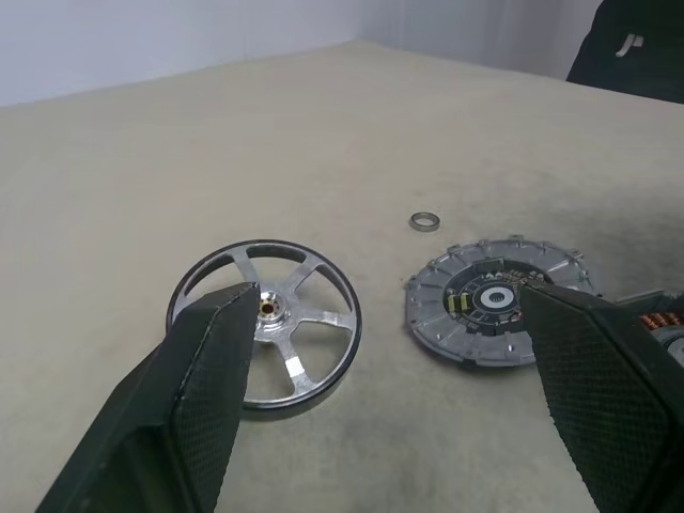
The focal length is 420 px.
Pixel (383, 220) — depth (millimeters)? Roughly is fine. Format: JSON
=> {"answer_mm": 274}
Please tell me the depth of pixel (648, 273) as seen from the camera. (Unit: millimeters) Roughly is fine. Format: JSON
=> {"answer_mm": 223}
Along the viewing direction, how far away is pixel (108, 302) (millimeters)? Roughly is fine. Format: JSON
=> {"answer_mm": 209}
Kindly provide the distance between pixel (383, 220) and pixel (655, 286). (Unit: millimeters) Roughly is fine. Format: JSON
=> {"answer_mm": 152}
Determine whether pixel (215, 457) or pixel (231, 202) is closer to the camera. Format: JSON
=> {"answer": "pixel (215, 457)"}
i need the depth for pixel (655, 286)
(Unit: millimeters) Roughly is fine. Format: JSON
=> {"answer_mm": 214}
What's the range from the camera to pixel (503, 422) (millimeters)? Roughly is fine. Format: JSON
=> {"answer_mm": 161}
